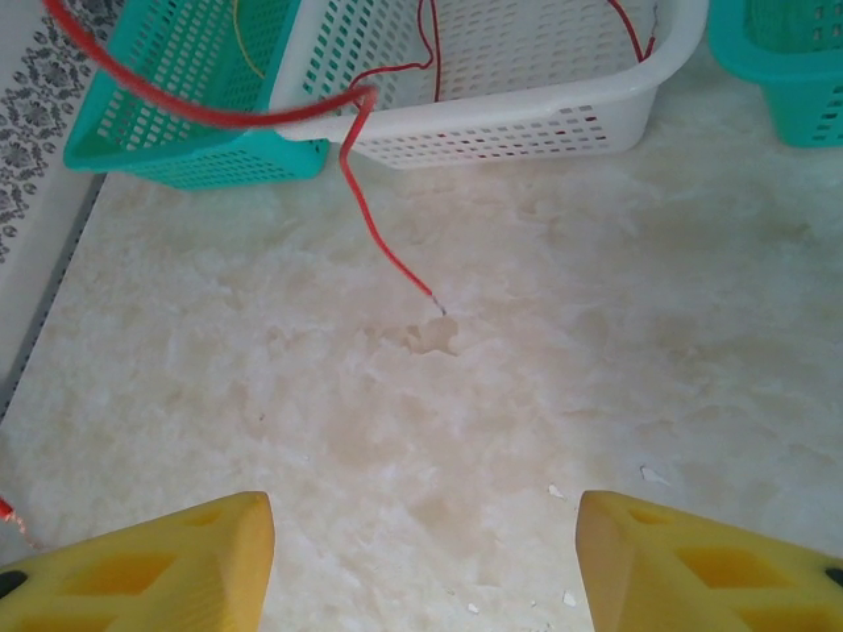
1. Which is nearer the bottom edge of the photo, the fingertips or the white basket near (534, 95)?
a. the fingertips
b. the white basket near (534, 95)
a
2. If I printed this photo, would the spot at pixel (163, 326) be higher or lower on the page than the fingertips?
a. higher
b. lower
a
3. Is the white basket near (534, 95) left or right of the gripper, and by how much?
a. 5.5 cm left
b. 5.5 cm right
b
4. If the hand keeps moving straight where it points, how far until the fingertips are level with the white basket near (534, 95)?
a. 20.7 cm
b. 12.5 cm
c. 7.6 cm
a
